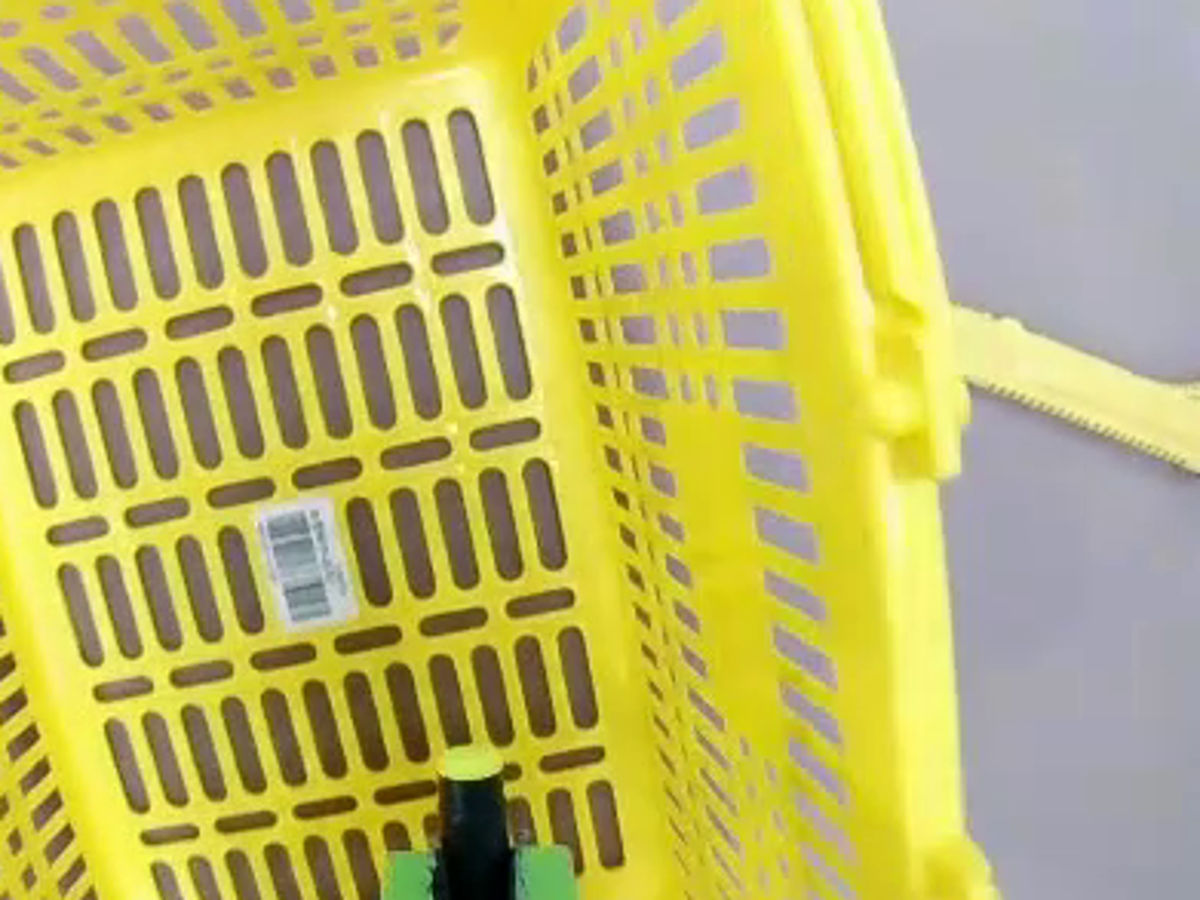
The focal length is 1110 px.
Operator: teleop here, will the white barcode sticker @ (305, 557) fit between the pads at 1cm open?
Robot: Nope.
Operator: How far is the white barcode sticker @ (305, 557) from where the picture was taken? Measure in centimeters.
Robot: 34.0
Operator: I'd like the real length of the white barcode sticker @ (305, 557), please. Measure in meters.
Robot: 0.039
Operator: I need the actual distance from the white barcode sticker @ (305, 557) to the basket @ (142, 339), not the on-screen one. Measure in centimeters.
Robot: 8.5
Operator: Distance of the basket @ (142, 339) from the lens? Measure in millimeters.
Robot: 331
